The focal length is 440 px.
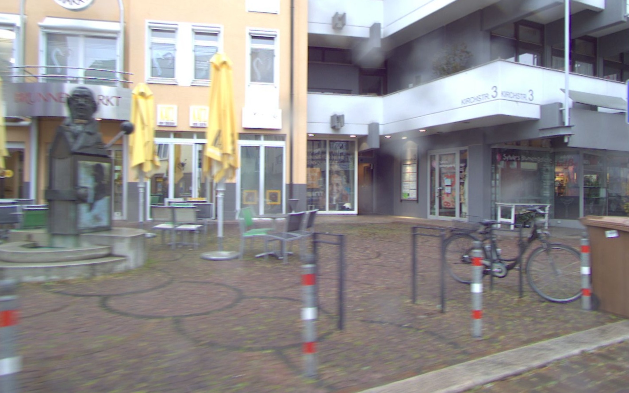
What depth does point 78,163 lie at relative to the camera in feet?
21.7

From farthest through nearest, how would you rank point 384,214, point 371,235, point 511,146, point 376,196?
point 376,196, point 384,214, point 511,146, point 371,235

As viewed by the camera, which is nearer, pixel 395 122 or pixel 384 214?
pixel 395 122

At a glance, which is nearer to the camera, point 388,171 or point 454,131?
point 454,131

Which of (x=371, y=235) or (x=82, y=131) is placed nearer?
(x=82, y=131)

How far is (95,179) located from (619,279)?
23.9ft

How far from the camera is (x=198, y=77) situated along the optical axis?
14.3 m

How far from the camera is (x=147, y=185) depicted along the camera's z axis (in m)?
14.1

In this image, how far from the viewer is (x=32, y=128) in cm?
1330

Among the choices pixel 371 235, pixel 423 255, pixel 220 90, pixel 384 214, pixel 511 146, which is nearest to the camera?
pixel 220 90

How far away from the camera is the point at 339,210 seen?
17.3m

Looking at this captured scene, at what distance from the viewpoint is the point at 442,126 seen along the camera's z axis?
48.3 ft

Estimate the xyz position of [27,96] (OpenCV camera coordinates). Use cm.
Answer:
(-828, -278, 1223)

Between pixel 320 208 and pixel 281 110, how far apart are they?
13.8 ft

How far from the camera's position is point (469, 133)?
14.3 meters

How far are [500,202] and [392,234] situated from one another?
4796 millimetres

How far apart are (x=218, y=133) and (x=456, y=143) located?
983 cm

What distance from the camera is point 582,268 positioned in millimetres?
5183

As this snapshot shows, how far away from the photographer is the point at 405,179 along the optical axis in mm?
17247

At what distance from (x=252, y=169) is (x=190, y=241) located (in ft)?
19.7

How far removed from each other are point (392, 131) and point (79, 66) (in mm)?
10579

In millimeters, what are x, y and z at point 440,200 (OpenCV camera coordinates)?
(4491, 132, 15753)

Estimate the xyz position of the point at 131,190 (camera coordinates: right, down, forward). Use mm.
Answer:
(-5867, -180, 13810)
